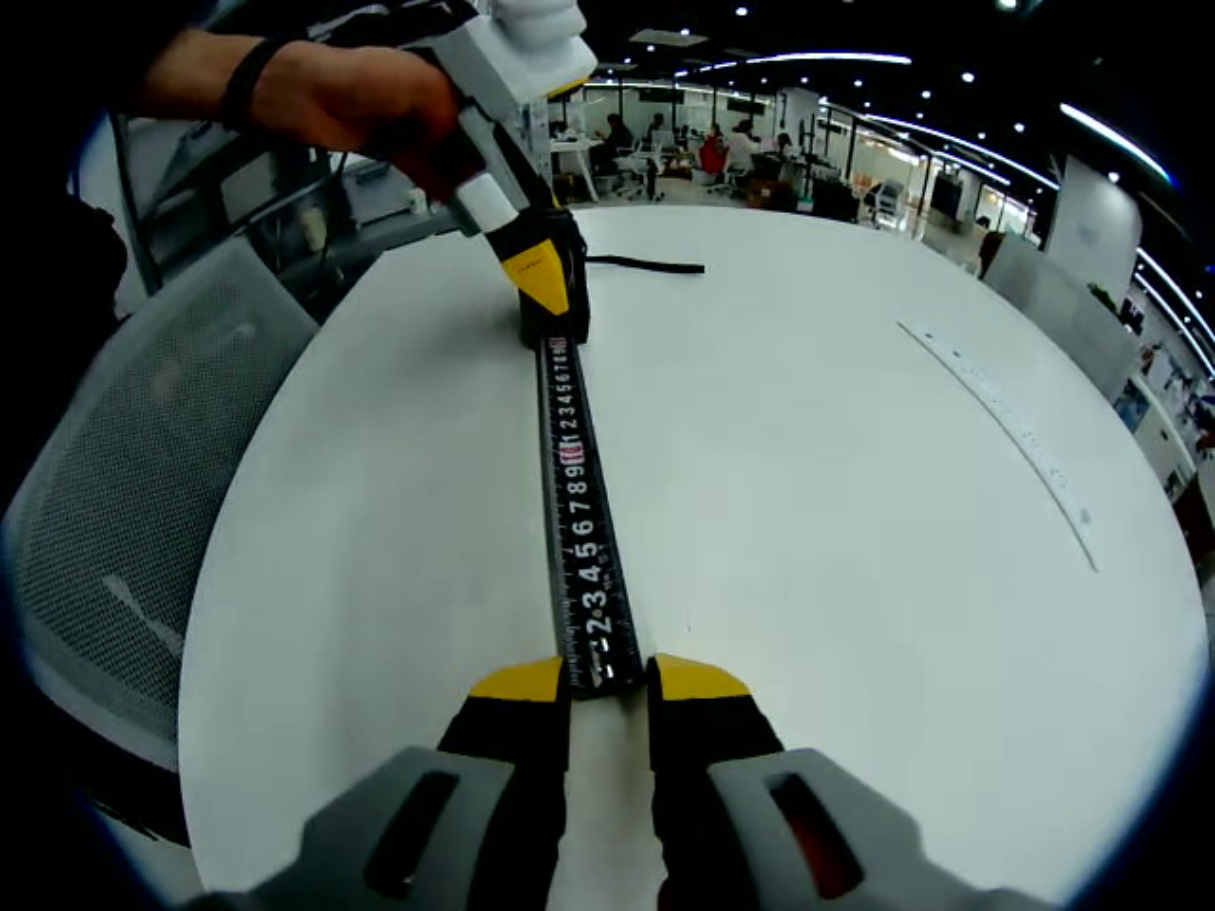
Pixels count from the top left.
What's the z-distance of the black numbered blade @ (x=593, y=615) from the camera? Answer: approx. 123 mm
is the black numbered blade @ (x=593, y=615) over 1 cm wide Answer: yes
